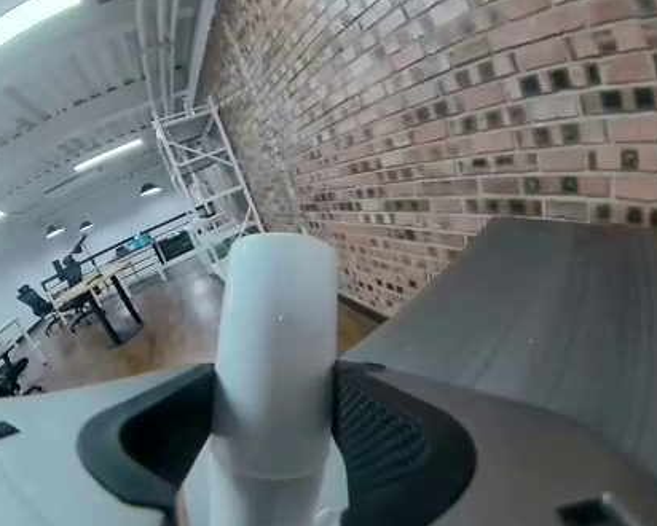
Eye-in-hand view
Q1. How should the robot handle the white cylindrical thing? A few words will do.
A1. Grip its sides gently, keep it upright.

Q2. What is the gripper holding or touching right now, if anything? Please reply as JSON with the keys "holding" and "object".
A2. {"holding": true, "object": "smooth white cylindrical object"}

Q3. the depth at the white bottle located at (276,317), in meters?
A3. I'd say 0.09 m.

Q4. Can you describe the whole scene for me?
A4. A gripper with black fingers has a smooth white cylinder between them, next to a grey surface and a brick wall. Further back is a bright room with a wooden floor, desks, black office chairs and a tall white metal frame that looks like scaffolding. Strip lights and hanging lamps can be seen overhead.

